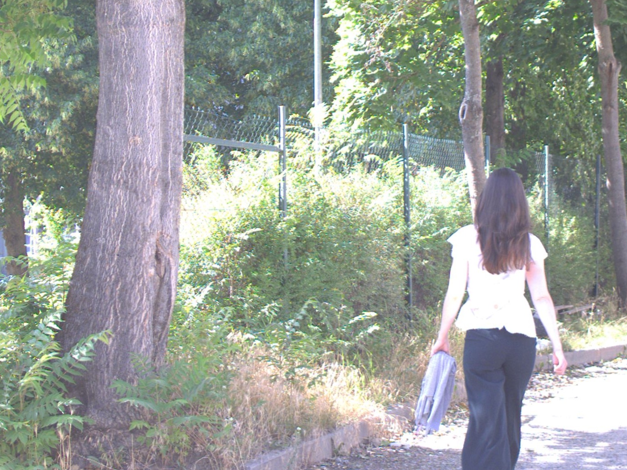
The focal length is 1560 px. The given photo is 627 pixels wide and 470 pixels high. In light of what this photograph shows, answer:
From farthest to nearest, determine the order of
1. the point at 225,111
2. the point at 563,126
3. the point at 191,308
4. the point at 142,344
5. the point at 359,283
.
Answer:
the point at 563,126
the point at 225,111
the point at 359,283
the point at 191,308
the point at 142,344

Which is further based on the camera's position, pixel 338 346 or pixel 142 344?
pixel 338 346

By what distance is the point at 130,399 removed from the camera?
7921mm

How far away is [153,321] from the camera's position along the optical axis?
817 centimetres

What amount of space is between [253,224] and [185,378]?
310 cm

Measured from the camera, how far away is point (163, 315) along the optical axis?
829 centimetres

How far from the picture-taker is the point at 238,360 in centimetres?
866

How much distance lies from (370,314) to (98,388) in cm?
488

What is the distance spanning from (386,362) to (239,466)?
4194 mm

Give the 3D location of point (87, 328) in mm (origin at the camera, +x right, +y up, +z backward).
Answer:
(-1198, -495, -8224)

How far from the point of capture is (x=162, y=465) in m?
7.92

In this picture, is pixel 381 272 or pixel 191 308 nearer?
pixel 191 308

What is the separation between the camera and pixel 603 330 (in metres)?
15.6

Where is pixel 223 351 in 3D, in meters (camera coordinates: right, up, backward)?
(-0.49, -0.63, -8.44)

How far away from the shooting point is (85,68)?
23.0 metres

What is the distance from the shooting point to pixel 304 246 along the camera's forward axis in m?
11.5

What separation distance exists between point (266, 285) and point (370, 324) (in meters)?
0.79

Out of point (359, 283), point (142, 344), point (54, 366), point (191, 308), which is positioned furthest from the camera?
point (359, 283)

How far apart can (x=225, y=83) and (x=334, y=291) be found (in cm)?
1735

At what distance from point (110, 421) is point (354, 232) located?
4690 mm

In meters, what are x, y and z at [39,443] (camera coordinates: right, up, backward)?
(-1.37, -1.03, -7.74)

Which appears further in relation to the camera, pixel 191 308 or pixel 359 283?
pixel 359 283

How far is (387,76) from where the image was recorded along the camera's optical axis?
17346 millimetres
